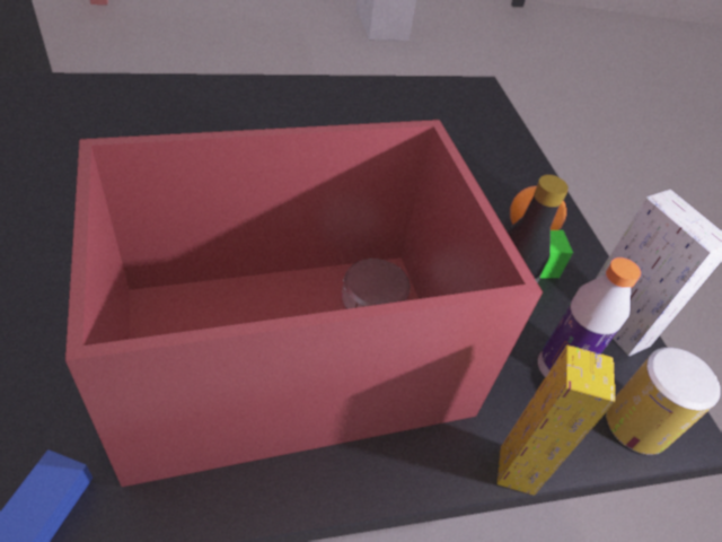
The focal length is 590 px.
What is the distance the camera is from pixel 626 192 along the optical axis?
2501 mm

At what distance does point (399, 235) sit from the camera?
0.79 meters

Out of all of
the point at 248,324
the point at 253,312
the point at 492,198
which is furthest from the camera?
the point at 492,198

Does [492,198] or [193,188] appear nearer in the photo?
[193,188]

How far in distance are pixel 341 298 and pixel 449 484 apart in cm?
26.6

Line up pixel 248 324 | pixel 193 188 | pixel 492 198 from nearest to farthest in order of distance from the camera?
pixel 248 324 → pixel 193 188 → pixel 492 198

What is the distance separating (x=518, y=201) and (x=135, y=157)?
0.53 meters

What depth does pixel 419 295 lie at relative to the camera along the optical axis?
2.542ft

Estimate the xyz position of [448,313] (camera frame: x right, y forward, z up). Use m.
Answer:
(0.074, 0.498, -0.036)

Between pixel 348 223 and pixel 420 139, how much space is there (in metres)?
0.14

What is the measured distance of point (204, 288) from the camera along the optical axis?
2.451ft

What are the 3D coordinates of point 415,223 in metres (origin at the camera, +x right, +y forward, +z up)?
(0.070, 0.756, 0.061)

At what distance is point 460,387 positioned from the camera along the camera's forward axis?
61.0cm

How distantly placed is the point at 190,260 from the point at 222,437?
0.821ft

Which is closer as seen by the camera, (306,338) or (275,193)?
(306,338)

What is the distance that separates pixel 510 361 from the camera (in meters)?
0.73

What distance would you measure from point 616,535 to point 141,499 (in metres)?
1.35

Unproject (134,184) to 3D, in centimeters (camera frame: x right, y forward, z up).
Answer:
(-23.7, 61.9, 9.0)

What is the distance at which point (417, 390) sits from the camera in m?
0.59

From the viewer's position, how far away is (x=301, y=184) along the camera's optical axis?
679mm

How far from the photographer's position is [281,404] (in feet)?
1.77

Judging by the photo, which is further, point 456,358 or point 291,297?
point 291,297

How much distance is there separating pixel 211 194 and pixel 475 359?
13.21 inches
